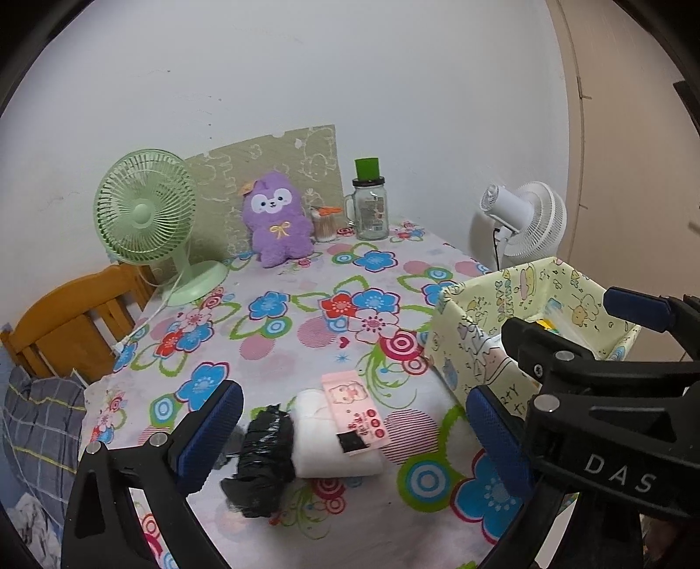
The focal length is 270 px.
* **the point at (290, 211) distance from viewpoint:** 21 inches
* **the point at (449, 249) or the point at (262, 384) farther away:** the point at (449, 249)
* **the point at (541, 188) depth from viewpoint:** 24 inches
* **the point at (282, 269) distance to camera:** 21 inches
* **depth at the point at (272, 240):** 21 inches
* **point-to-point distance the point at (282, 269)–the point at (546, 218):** 28 inches
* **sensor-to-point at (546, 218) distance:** 23 inches
